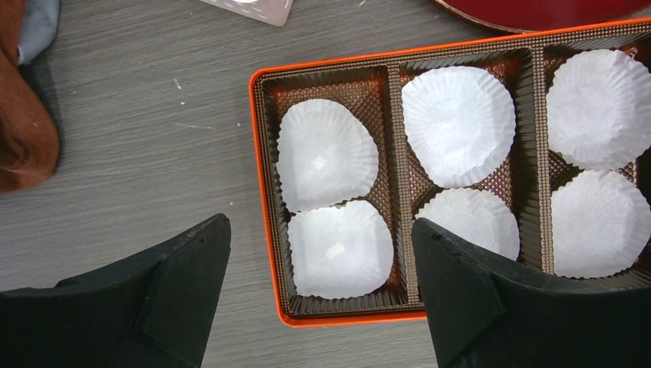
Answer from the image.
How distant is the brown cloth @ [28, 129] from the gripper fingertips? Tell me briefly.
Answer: Around 30.3 centimetres to the brown cloth.
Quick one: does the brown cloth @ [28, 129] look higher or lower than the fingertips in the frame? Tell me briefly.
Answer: The brown cloth @ [28, 129] is higher in the frame.
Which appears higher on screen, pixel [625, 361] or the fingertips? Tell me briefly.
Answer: In the shot, the fingertips appear higher than pixel [625, 361].
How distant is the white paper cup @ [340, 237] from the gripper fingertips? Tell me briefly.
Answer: Around 15.5 centimetres to the white paper cup @ [340, 237].
